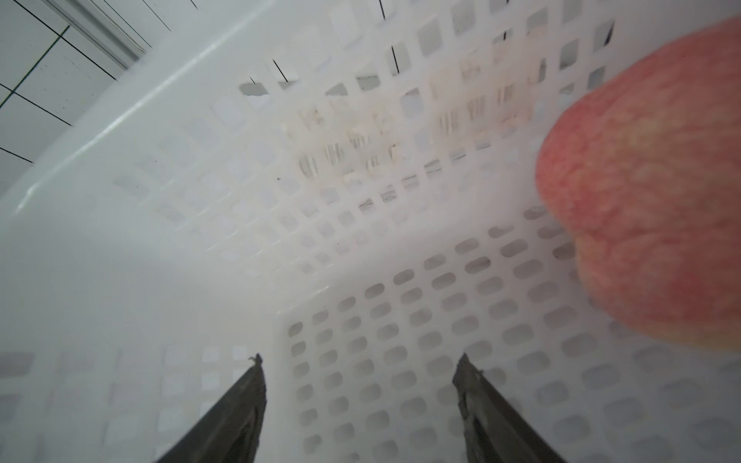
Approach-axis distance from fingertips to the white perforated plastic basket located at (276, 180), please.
Around 55 mm forward.
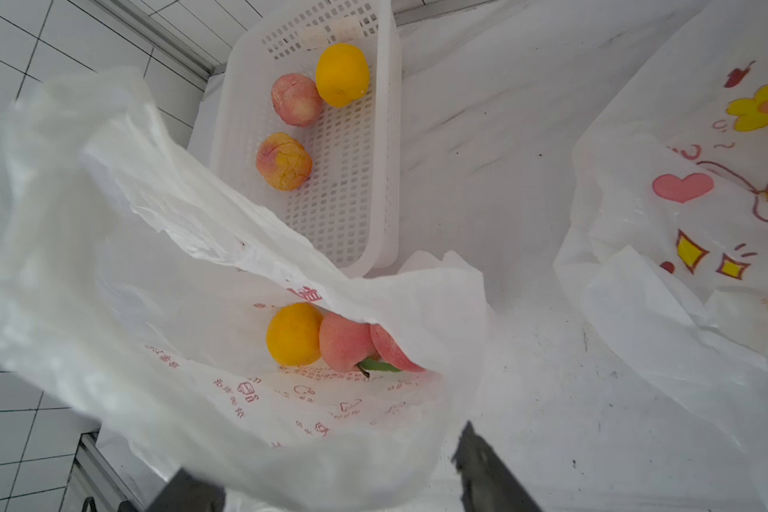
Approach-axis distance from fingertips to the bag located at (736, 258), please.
Around 157 mm forward.
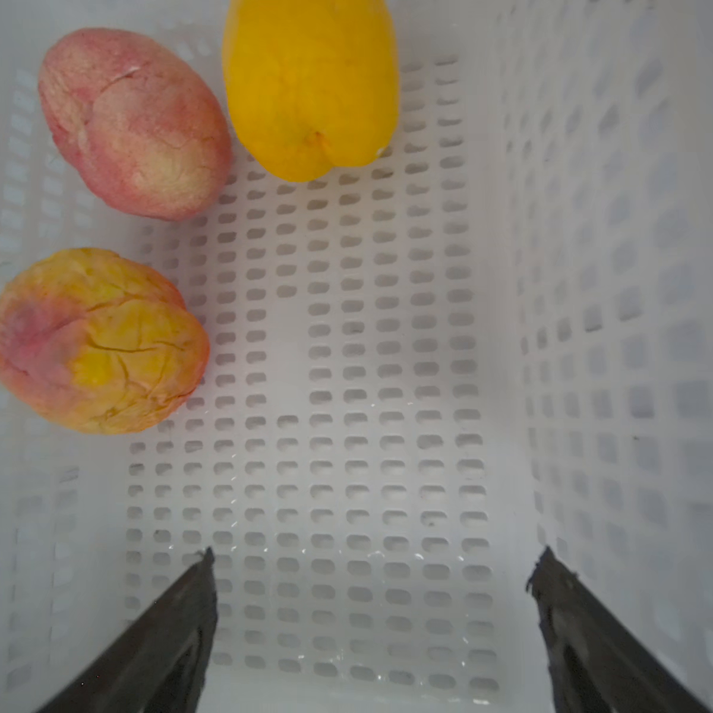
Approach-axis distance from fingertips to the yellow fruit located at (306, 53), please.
Around 97 mm forward.
